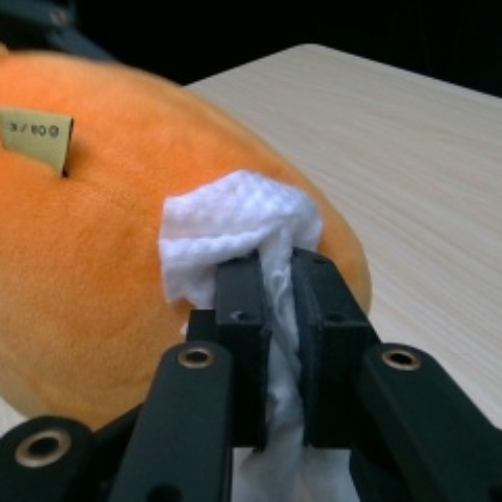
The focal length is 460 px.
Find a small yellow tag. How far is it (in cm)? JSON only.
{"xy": [34, 134], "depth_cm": 9.4}
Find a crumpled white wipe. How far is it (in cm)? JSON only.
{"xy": [237, 224], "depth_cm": 9.8}
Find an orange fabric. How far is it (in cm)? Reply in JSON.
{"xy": [86, 229], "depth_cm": 9.6}
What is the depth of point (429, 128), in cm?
45.3
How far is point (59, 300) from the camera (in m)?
0.10
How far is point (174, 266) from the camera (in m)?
0.10
